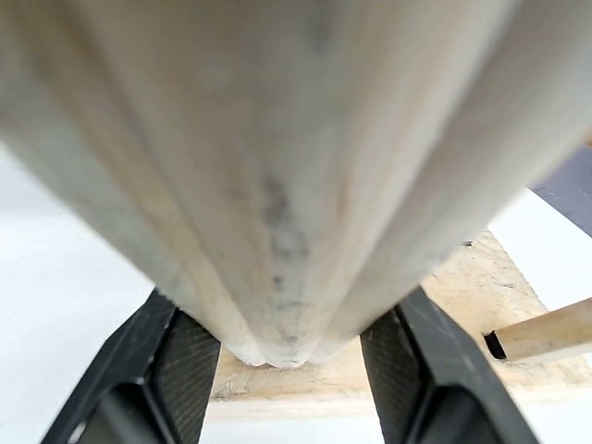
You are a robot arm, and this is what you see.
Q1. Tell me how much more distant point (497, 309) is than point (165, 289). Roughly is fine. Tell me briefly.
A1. Estimated 102 millimetres.

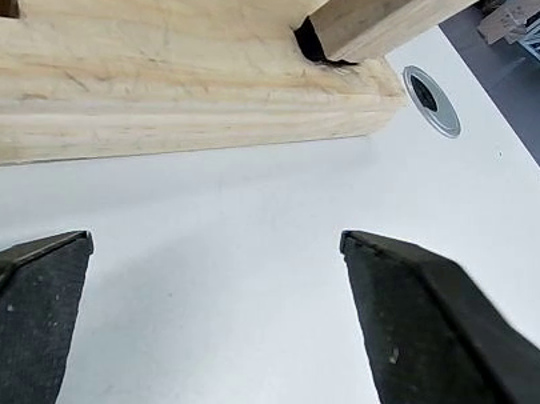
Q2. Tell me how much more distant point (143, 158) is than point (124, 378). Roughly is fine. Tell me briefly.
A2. Estimated 32 millimetres.

